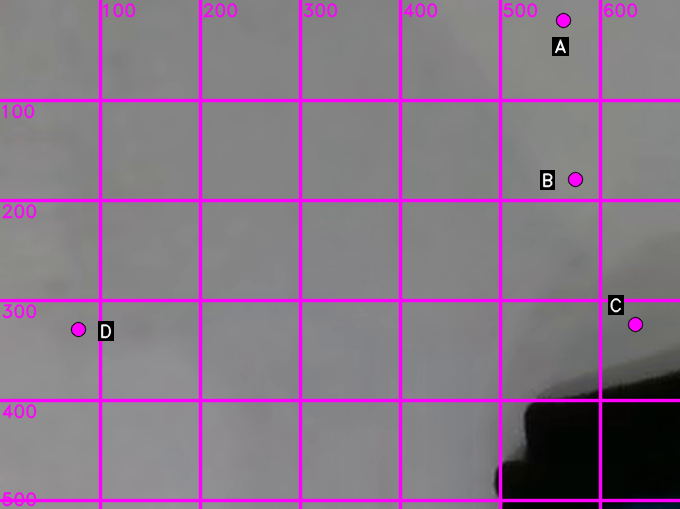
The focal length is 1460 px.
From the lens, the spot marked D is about 244 millimeters away.
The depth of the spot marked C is 233 millimeters.
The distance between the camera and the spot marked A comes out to 230 millimeters.
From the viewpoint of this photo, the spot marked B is 235 millimeters away.
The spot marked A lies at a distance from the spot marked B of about 26 millimeters.
